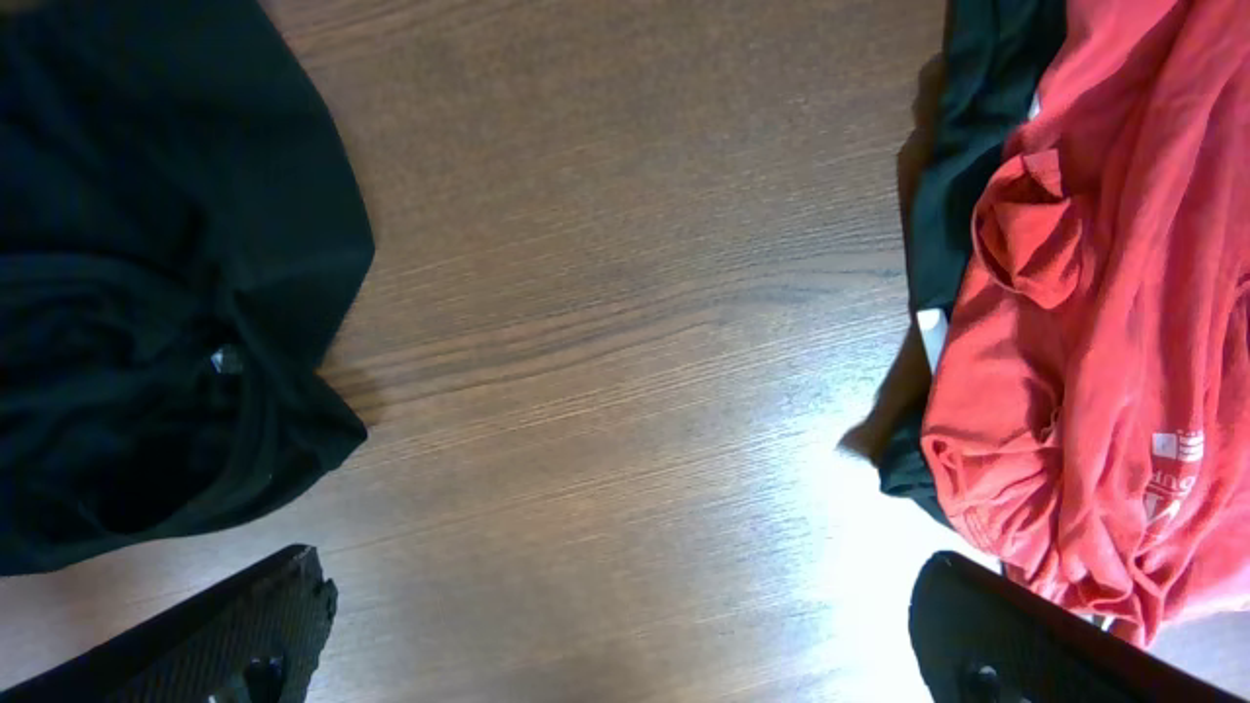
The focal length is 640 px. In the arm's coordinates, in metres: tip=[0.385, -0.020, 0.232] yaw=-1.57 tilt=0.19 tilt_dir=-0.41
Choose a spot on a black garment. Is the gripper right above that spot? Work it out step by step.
Black garment: pixel (188, 241)
Where the gripper would land: (585, 302)
Offset right in the picture ≈ -0.187 m
Offset up in the picture ≈ 0.032 m
Picture right, in the arm's axes = (cos(yaw), sin(yaw)) = (cos(-1.57), sin(-1.57)) = (0.001, -1.000)
Picture up, in the arm's axes = (-sin(yaw), cos(yaw)) = (1.000, 0.001)
Move = offset right · picture right + offset up · picture up = -0.187 · (0.001, -1.000) + 0.032 · (1.000, 0.001) = (0.032, 0.187) m
New position = tip + move = (0.385, -0.020) + (0.032, 0.187) = (0.417, 0.167) m
Length of the move = √(0.032² + 0.187²) = 0.190 m
Lined up (within 0.02 m)? 0.190 ≥ 0.02, so no
